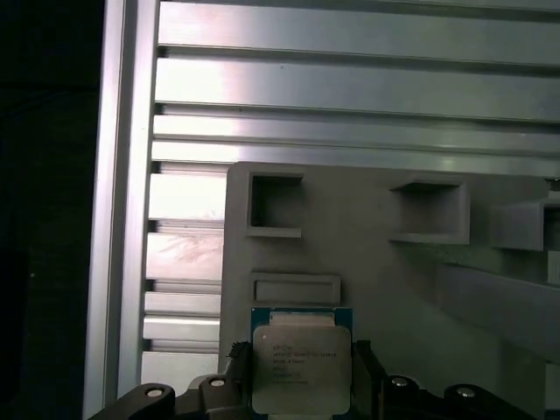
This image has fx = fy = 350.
- Please report the distance between the lens and the grey fixture plate at (x=384, y=280). Use cm. Format: JSON
- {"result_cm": 22.8}
- From where the camera stands, is point (x=129, y=241) or the cpu at (x=302, y=351) closer? Format: JSON
- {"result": "cpu at (x=302, y=351)"}
- Need to know how much deeper point (x=81, y=58) is than point (x=507, y=353). Use cm. Format: JSON
- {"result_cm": 81.2}
- Check which of the slatted aluminium worktop at (x=349, y=87) and point (x=35, y=98) is farther from the camera. Format: JSON
- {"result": "point (x=35, y=98)"}
- Does the gap between the lens and point (x=81, y=30) exceed 62 cm? Format: JSON
- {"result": true}
- is point (x=513, y=355) closer than 10 cm to the camera
Format: JSON
- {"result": false}
- Measure the straight-line distance from the grey fixture plate at (x=384, y=280) to the slatted aluminium worktop at (x=349, y=87). Use cm. Format: JSON
- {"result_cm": 13.2}
